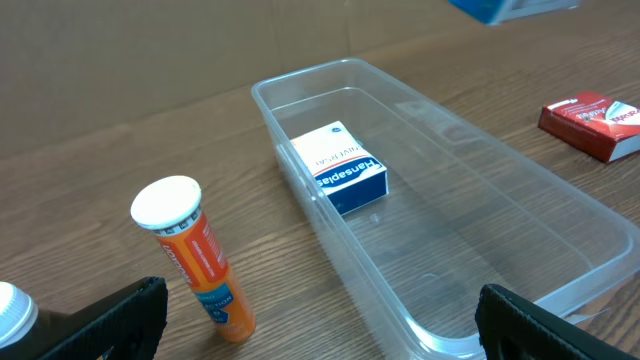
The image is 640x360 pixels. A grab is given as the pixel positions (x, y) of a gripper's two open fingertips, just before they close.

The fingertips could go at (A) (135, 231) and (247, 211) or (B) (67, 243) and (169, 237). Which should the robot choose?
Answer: A

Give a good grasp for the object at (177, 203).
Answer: [[137, 265], [233, 211]]

